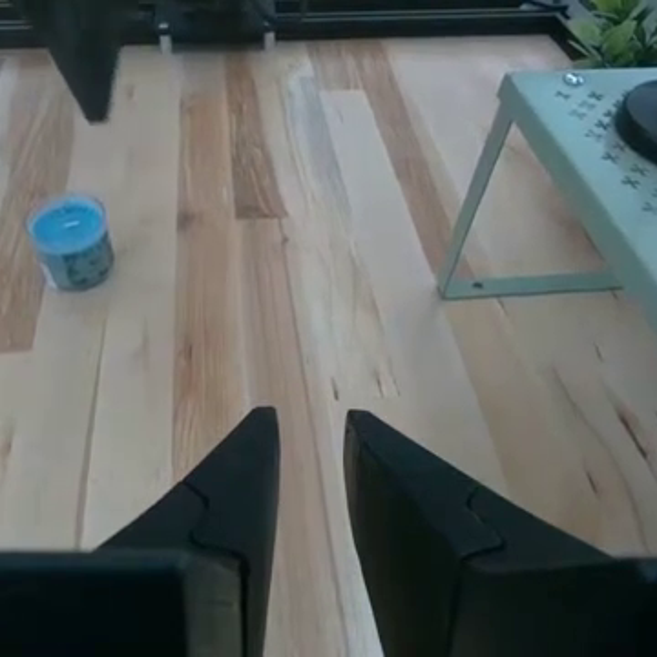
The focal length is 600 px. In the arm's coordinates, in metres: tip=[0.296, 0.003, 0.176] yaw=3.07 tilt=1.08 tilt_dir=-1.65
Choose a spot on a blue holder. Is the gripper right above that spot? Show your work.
Blue holder: pixel (66, 225)
Spot straight below the gripper: below the picture
Gap right in the picture ≈ -0.131 m
Gap up in the picture ≈ 0.242 m
Picture right, in the arm's axes = (cos(yaw), sin(yaw)) = (cos(3.07), sin(3.07)) = (-0.997, 0.072)
Picture up, in the arm's axes = (-sin(yaw), cos(yaw)) = (-0.072, -0.997)
Move = gap right × picture right + gap up × picture up = -0.131 × (-0.997, 0.072) + 0.242 × (-0.072, -0.997) = (0.113, -0.251) m
Goal = tip + move = (0.296, 0.003) + (0.113, -0.251) = (0.409, -0.248) m
Length of the move = √(0.113² + (-0.251)²) = 0.275 m
Lined up (within 0.02 m)? 0.275 ≥ 0.02, so no
